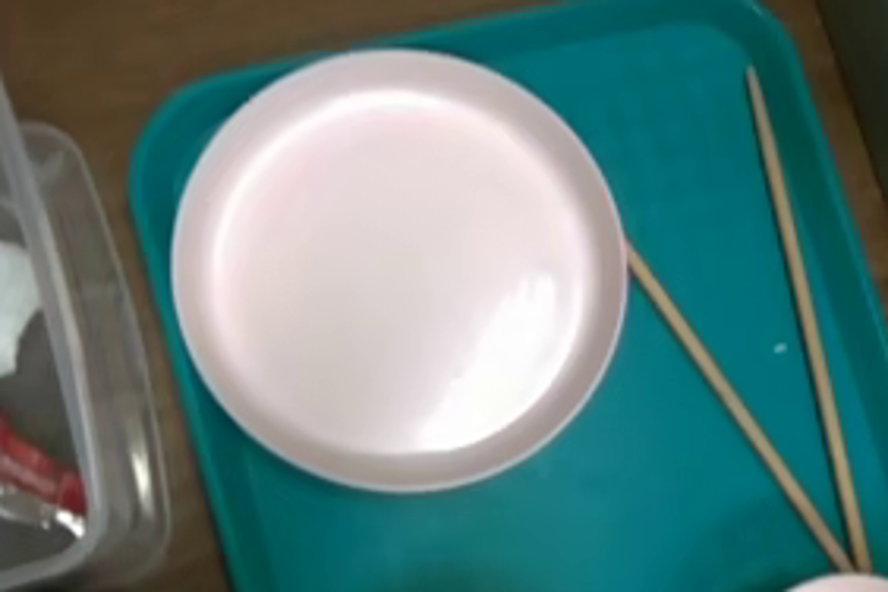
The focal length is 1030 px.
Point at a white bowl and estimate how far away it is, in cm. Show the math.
Pixel: (401, 247)
Edge pixels: (174, 270), (625, 270)
Size in pixels = 625 - 174 = 451 px
True size ≈ 18.5 cm
Distance = focal length * true size / size in pixels = 1030 * 18.5 / 451 = 42.3 cm
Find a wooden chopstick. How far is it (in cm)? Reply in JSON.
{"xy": [763, 127], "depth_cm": 47.6}
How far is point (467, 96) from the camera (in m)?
0.441
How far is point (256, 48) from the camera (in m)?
0.442
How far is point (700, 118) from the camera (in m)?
0.475
